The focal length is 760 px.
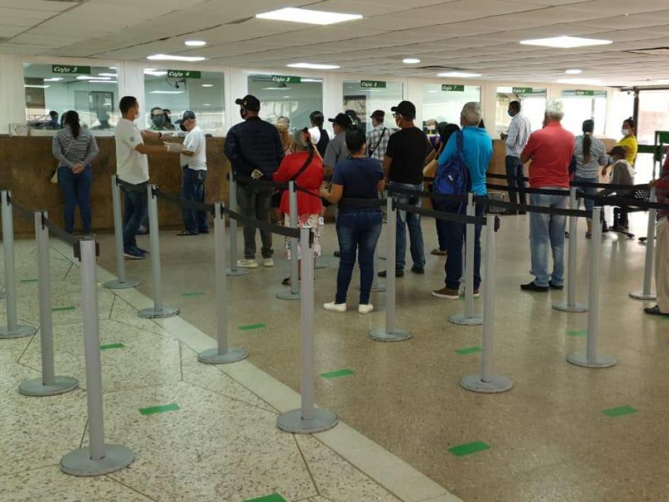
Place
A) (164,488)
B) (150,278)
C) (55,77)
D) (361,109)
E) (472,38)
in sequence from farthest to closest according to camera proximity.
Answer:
1. (361,109)
2. (55,77)
3. (472,38)
4. (150,278)
5. (164,488)

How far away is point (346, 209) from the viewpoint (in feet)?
20.4

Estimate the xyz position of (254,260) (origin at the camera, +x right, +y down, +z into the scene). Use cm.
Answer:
(-91, 11, 870)

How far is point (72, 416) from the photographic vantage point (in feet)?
13.9

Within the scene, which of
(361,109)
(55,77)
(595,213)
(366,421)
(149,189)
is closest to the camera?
(366,421)

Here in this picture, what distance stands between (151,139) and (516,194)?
623cm

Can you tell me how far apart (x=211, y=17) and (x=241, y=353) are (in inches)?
168

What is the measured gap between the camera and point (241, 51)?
11958 mm

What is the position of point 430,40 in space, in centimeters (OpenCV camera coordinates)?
(130, -286, 1036)

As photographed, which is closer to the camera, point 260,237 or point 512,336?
point 512,336

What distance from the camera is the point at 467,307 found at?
6252mm

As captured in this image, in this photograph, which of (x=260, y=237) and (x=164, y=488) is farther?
(x=260, y=237)

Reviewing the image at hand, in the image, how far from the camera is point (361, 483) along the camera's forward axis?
11.3ft

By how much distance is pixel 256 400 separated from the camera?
448 centimetres

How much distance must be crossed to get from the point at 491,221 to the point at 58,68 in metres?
10.6

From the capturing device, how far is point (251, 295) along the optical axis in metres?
7.21

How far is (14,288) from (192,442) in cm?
255

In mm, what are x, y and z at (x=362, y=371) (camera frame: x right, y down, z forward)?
(185, 794, 5039)

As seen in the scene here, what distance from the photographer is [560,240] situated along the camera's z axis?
293 inches

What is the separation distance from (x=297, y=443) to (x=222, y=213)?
1.90 meters

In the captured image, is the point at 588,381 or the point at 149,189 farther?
the point at 149,189

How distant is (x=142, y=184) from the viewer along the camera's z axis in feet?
29.2

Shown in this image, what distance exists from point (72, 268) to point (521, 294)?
4889mm
